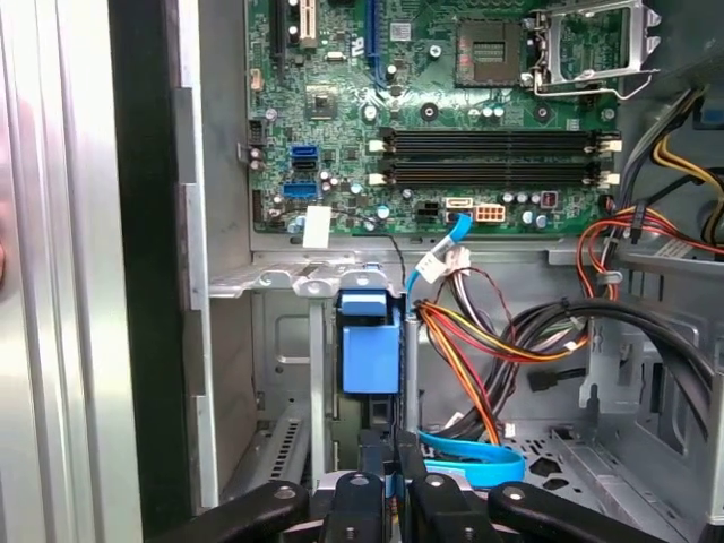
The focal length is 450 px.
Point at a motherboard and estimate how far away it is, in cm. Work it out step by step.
Pixel: (398, 115)
Endpoints: (249, 117), (615, 117)
Span in the image = 615 - 249 = 366 px
Real span ≈ 24.1 cm
Depth = focal length * real span / span in the image = 450 * 24.1 / 366 = 29.6 cm
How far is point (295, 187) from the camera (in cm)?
29.7
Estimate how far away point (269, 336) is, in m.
0.327
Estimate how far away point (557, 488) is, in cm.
26.7
